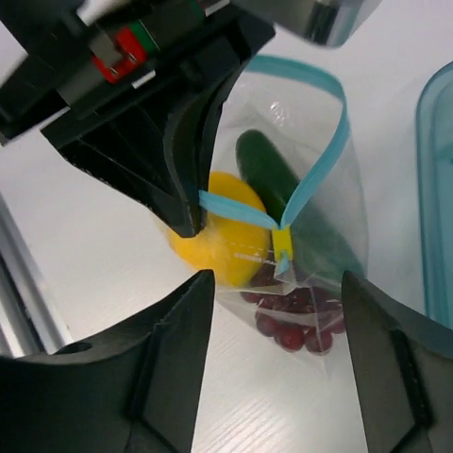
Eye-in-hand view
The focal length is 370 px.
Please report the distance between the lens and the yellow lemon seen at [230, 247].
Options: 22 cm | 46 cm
22 cm
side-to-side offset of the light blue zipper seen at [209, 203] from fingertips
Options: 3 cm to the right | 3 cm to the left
3 cm to the left
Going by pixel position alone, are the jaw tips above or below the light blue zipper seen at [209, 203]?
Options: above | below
below
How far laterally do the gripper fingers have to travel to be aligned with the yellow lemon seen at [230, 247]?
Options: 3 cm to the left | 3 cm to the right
3 cm to the left
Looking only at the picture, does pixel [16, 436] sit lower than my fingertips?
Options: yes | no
yes
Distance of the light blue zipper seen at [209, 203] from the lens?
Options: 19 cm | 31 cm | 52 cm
19 cm
